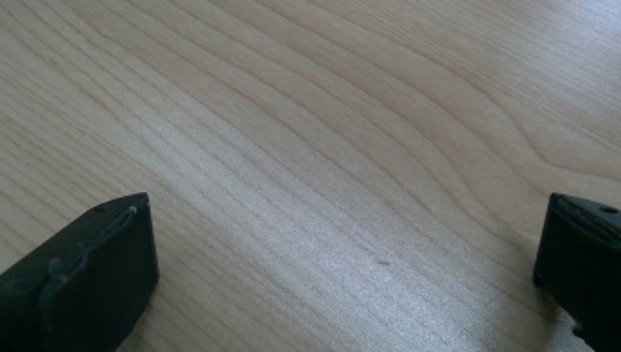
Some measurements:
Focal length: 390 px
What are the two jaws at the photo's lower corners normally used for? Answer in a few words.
gripping and holding objects
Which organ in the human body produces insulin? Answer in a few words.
the pancreas
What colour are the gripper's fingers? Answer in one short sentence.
The gripper's fingers are black.
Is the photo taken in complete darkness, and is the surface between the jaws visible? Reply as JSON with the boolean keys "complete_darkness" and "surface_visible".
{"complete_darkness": false, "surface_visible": true}
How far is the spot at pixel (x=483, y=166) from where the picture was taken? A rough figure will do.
About 11 cm.
